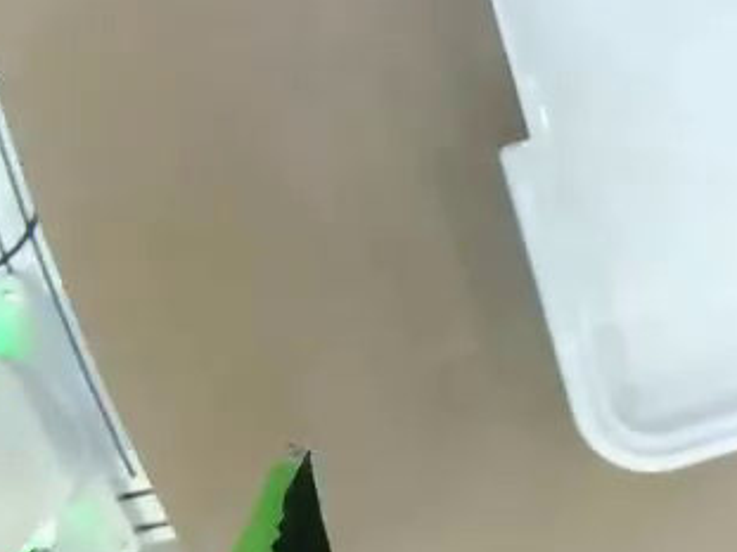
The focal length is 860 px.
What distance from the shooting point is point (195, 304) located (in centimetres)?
43.8

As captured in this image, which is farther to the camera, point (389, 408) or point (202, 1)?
point (389, 408)

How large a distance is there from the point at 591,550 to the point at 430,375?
0.141m

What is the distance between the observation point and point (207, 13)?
396mm

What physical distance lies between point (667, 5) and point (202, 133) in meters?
0.230

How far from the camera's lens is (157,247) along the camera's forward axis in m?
0.432

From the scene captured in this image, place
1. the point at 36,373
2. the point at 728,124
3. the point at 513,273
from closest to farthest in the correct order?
the point at 728,124 → the point at 513,273 → the point at 36,373

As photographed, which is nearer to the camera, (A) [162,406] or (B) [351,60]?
(B) [351,60]

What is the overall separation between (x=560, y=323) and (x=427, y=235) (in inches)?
3.02

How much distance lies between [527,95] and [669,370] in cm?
15.7

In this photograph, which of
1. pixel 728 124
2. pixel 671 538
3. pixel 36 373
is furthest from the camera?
pixel 36 373

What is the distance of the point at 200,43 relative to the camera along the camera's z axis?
0.401m

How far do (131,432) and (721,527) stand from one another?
1.101ft

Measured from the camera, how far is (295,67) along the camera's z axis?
39.9 centimetres

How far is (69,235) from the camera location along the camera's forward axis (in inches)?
17.19

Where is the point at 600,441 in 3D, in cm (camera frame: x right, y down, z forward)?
(11.2, 8.2, 40.5)

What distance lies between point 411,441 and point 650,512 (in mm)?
139

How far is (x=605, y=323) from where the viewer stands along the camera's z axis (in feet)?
1.328

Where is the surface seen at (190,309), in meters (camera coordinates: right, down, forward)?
(-0.092, 0.017, 0.440)

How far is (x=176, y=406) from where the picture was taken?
17.97 inches

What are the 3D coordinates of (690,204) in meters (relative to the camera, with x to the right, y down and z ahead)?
(0.152, -0.034, 0.387)

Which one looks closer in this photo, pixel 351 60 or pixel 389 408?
pixel 351 60

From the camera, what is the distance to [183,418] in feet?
1.503
